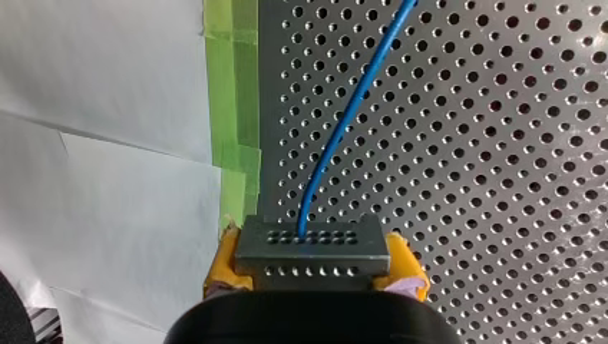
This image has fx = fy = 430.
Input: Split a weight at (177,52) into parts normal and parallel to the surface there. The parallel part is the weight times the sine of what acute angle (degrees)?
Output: 2
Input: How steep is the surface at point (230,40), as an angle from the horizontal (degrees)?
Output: 0
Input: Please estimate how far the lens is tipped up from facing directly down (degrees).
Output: 26
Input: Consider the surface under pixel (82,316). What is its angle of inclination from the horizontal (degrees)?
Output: 7
